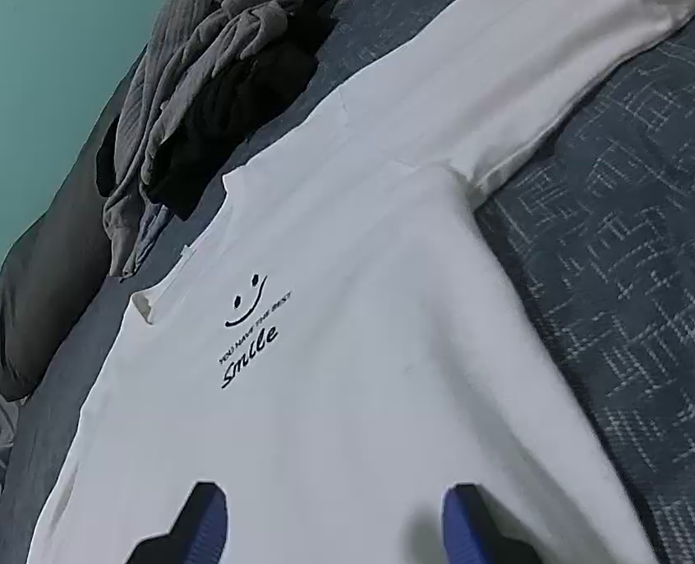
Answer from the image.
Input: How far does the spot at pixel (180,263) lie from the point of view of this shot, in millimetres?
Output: 491
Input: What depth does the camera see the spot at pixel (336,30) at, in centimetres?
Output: 56
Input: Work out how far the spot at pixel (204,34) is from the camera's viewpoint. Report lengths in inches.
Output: 25
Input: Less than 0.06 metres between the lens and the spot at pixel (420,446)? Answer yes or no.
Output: no
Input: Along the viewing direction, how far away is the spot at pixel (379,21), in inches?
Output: 18
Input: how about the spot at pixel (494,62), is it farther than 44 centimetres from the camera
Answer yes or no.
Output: no
